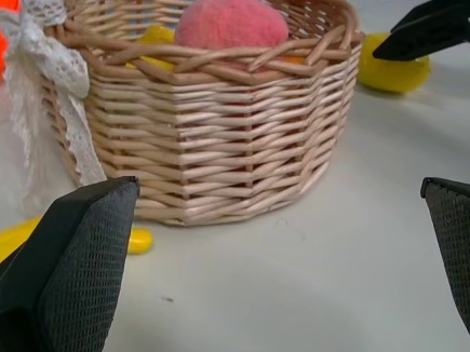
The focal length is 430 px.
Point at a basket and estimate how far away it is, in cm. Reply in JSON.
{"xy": [227, 135], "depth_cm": 21.2}
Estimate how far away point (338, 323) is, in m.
0.19
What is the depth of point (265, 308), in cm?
19.5
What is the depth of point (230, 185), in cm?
23.3
